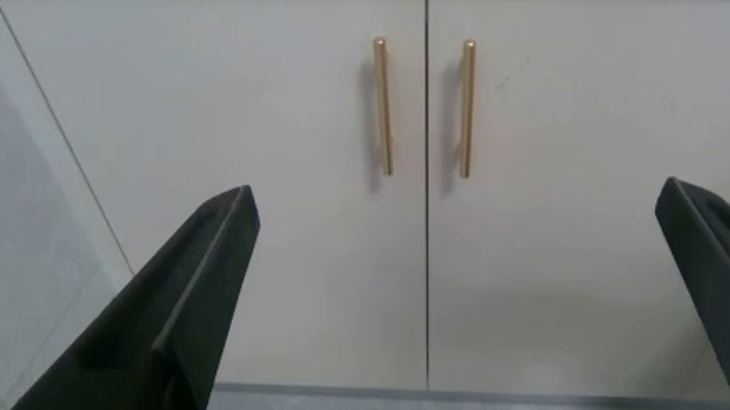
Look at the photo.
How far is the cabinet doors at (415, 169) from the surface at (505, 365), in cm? 38.6 cm
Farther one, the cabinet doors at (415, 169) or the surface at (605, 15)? the cabinet doors at (415, 169)
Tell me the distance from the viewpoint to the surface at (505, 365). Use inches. 31.1 in
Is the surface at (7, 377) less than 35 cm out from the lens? no
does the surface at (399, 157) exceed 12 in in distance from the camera yes
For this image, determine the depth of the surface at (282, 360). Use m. 0.840 m
